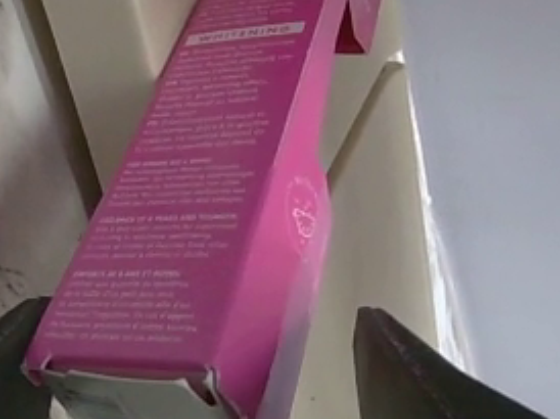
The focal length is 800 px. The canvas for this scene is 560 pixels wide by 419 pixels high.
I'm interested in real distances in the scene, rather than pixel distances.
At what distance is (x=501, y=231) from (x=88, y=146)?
0.556 metres

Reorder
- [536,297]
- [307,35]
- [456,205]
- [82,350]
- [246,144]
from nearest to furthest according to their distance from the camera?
[82,350], [246,144], [307,35], [456,205], [536,297]

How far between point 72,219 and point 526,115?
1.499 ft

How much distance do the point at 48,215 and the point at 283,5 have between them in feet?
0.233

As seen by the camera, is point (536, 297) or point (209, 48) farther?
point (536, 297)

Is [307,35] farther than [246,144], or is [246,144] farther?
[307,35]

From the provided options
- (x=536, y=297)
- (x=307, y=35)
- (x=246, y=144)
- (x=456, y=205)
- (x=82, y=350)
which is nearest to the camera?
(x=82, y=350)

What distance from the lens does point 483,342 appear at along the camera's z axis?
0.833 m

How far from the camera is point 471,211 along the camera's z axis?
674 millimetres

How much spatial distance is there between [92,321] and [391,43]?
0.308 meters

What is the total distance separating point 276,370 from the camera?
4.99 inches

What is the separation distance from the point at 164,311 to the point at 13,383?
0.024 meters

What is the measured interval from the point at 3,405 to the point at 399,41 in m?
0.342

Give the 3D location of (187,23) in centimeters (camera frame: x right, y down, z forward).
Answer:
(-2.2, -4.3, 18.5)

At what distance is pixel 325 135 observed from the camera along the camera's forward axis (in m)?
0.291

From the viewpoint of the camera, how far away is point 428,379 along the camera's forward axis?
0.104 meters

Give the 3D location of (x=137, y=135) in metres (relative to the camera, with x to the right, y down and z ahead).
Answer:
(-0.027, -0.014, 0.151)

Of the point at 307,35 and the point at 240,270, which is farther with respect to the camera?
the point at 307,35

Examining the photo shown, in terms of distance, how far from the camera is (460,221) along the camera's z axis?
690mm

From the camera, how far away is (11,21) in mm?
169

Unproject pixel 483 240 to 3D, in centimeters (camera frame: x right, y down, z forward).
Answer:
(17.5, 2.7, 70.1)

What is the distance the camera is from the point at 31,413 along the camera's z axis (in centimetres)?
12.1

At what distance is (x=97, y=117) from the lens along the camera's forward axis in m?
0.179
